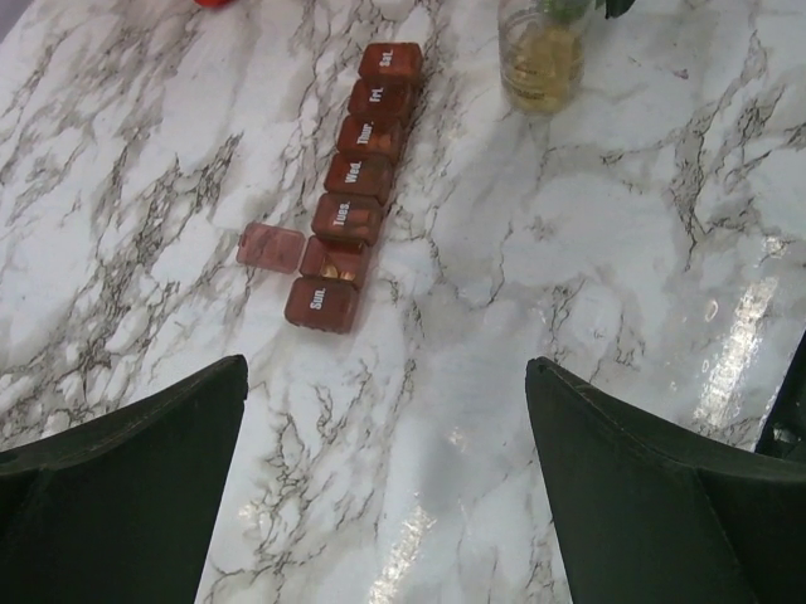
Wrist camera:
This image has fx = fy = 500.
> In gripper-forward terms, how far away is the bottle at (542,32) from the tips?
21.3 cm.
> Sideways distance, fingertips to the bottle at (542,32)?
8.3 cm to the right.
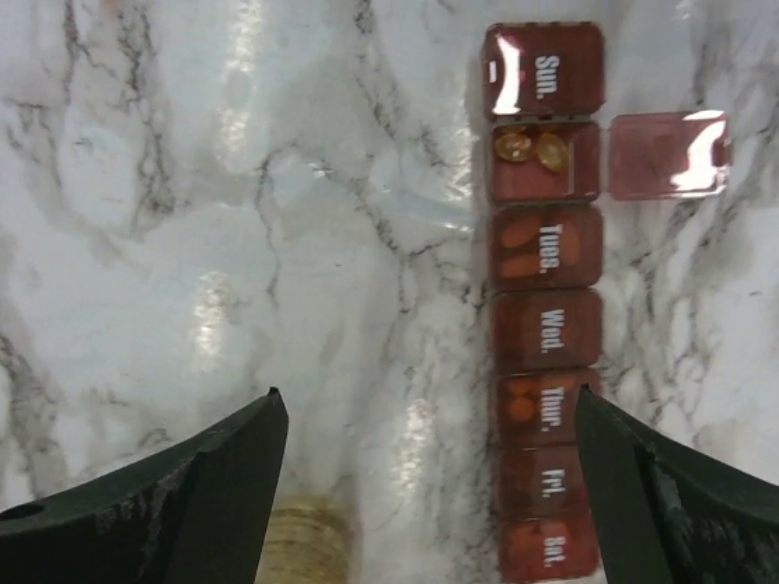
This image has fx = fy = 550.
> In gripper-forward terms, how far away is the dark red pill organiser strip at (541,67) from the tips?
9.7 cm.
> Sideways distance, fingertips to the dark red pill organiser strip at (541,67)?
3.6 cm to the right.
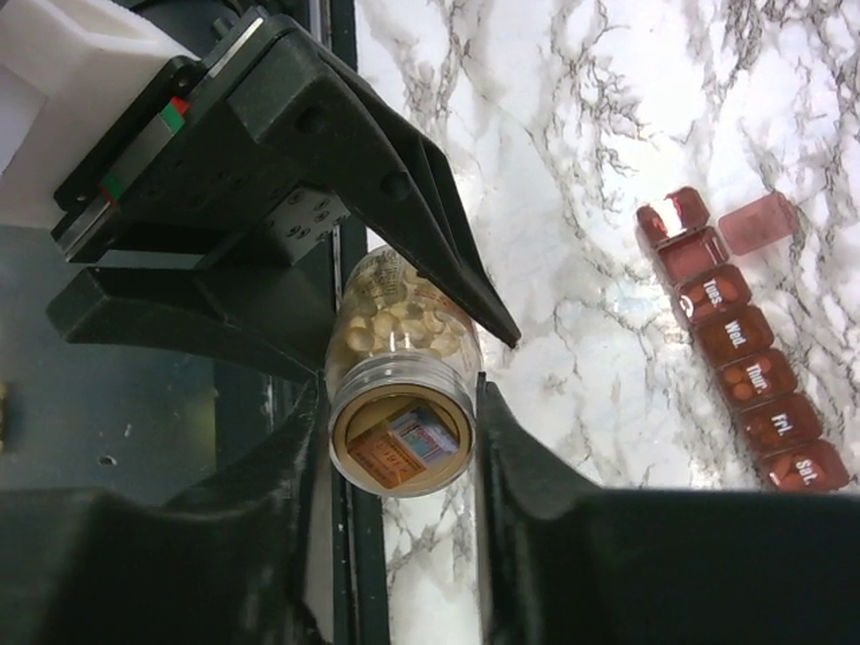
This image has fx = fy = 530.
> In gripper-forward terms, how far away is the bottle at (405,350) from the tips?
0.6 cm.
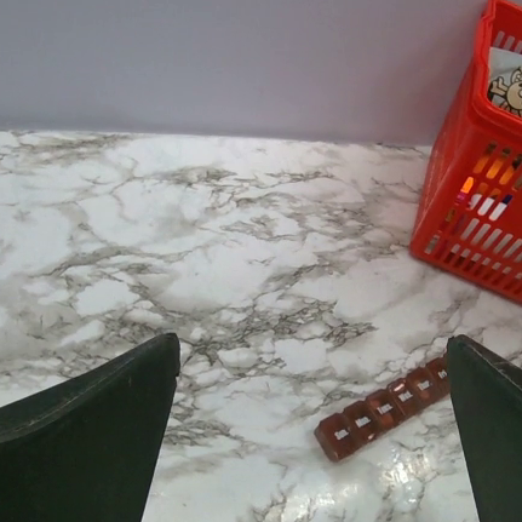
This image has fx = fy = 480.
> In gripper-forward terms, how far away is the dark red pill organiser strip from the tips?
10.3 cm.
